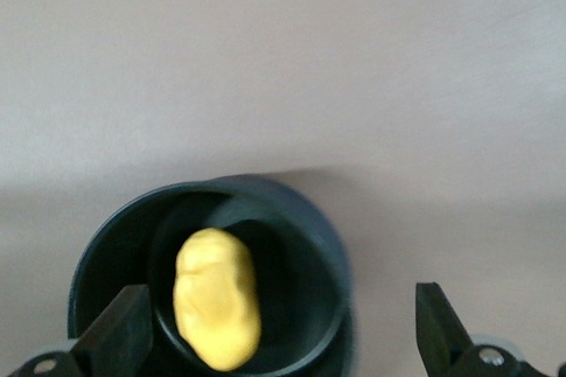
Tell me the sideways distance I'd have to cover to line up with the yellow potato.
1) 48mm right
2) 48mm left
2) 48mm left
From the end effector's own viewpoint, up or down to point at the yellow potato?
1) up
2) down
2) down
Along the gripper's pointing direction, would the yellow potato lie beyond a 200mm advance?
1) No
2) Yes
1) No
